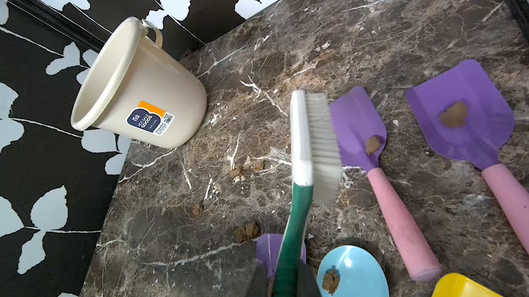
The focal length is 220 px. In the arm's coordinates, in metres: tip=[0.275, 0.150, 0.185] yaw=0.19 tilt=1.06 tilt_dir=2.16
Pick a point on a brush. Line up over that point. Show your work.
Brush: at (313, 142)
Where the gripper would land: (281, 274)
Error right in the image ≈ 0.010 m
Error up in the image ≈ 0.063 m
Image right, in the arm's axes = (cos(yaw), sin(yaw)) = (cos(0.19), sin(0.19)) = (0.982, 0.189)
Image up, in the arm's axes = (-sin(yaw), cos(yaw)) = (-0.189, 0.982)
Move = error right * image right + error up * image up = 0.010 * (0.982, 0.189) + 0.063 * (-0.189, 0.982) = (-0.002, 0.064) m
New position = tip + move = (0.275, 0.150) + (-0.002, 0.064) = (0.273, 0.214) m
Length of the move = sqrt((-0.002)^2 + 0.064^2) = 0.064 m
Lined up before moving (within 0.02 m)? 0.064 >= 0.02, so no
